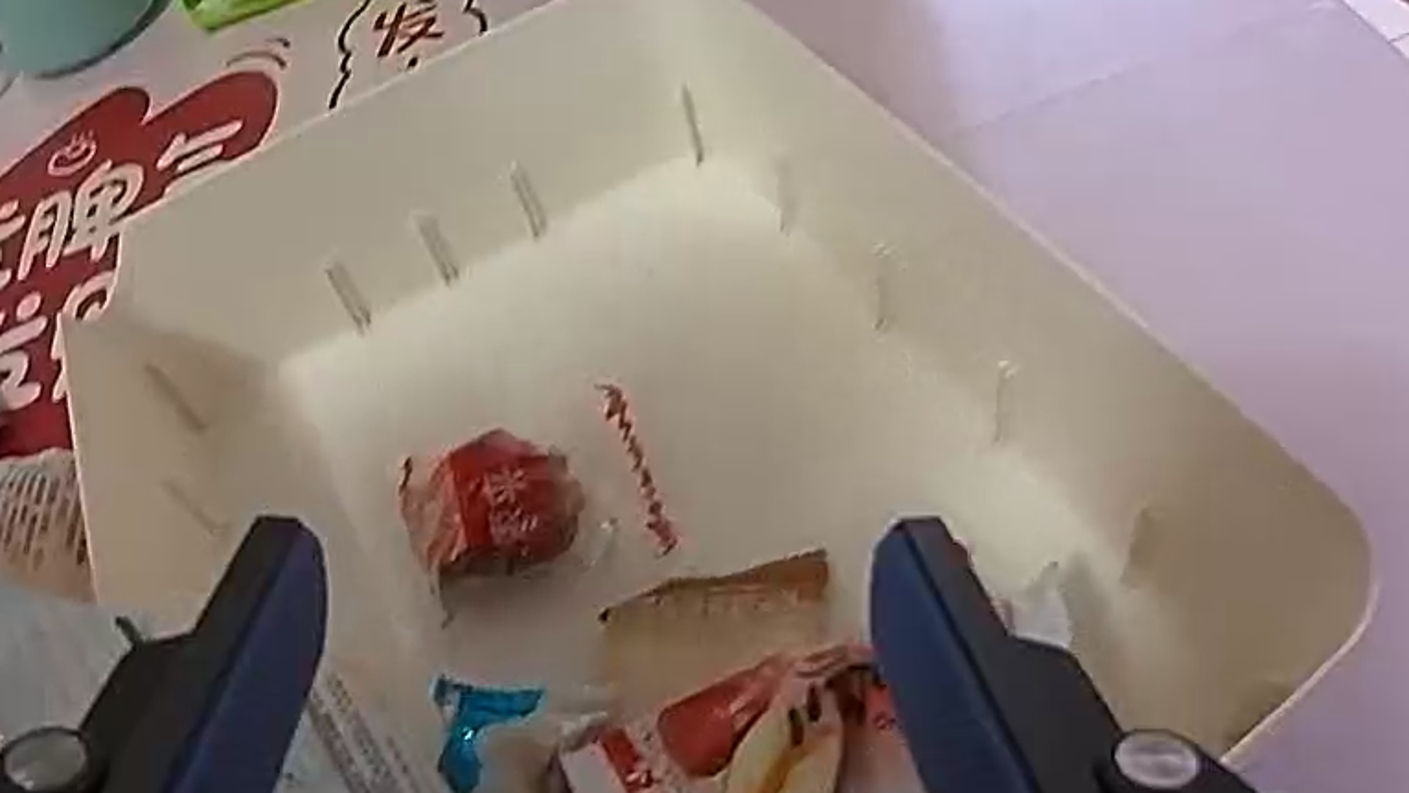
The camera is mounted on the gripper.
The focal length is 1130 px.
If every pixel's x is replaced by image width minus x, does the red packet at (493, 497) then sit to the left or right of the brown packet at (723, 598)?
right
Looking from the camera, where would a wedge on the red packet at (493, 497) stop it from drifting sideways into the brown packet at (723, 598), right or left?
right
